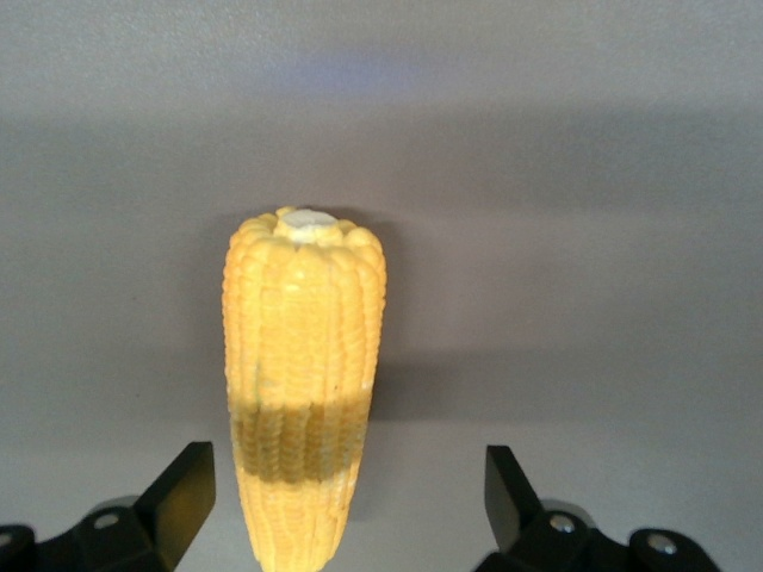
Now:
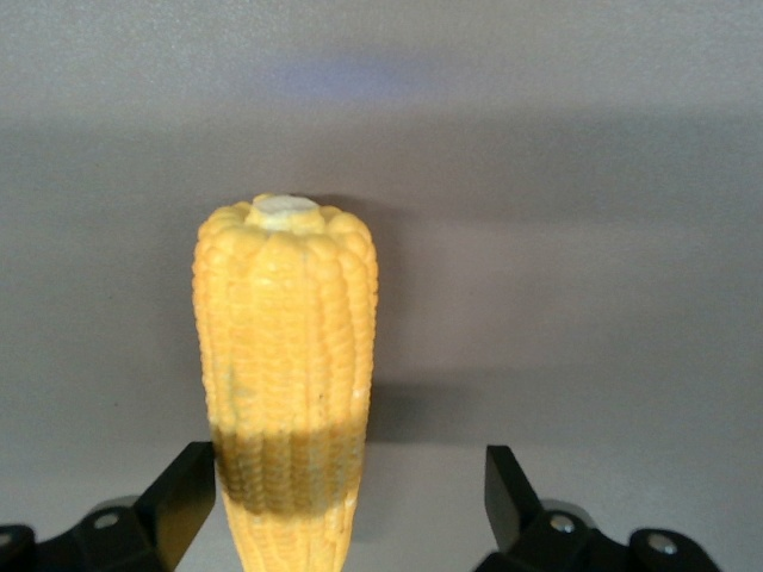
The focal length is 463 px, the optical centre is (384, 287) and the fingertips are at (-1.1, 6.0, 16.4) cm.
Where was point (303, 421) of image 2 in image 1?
[319, 408]
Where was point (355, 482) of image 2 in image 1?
[357, 463]
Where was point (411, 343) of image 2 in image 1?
[413, 328]
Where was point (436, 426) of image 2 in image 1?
[434, 405]
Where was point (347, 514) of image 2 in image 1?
[348, 493]
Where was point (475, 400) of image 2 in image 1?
[471, 382]
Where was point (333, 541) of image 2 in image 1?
[335, 517]
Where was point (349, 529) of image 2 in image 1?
[348, 507]
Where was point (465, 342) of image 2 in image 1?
[462, 327]
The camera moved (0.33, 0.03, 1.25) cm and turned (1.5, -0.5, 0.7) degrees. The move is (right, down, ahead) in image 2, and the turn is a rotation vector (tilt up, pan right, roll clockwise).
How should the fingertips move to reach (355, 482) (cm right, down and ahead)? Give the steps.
In image 1: (357, 463)
Lens distortion: small
Without the rotation = (357, 463) rotated by (-1.5, 0.5, -0.7) degrees = (363, 477)
Shift in x = 363 - 355 = 8 px, too small to triangulate
Depth by eye: about 15.1 cm
Right of the camera = (x - centre x) * depth / focal length = (355 - 384) * 15.1 / 463 = -0.9 cm
Down from the camera = (y - centre y) * depth / focal length = (482 - 287) * 15.1 / 463 = 6.4 cm
Offset = (right, down, depth) - fingertips = (-0.9, 6.4, 15.1) - (-1.1, 6.0, 16.4) = (0.2, 0.4, -1.3) cm
Between the fingers? yes
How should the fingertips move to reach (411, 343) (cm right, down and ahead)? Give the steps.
In image 1: (413, 328)
Lens distortion: small
Without the rotation = (413, 328) rotated by (-1.5, 0.5, -0.7) degrees = (418, 340)
Shift in x = 418 - 411 = 7 px, too small to triangulate
Depth by eye: about 16.4 cm
Right of the camera = (x - centre x) * depth / focal length = (411 - 384) * 16.4 / 463 = 1.0 cm
Down from the camera = (y - centre y) * depth / focal length = (343 - 287) * 16.4 / 463 = 2.0 cm
Offset = (right, down, depth) - fingertips = (1.0, 2.0, 16.4) - (-1.1, 6.0, 16.4) = (2.1, -4.0, 0.0) cm
Between the fingers? no
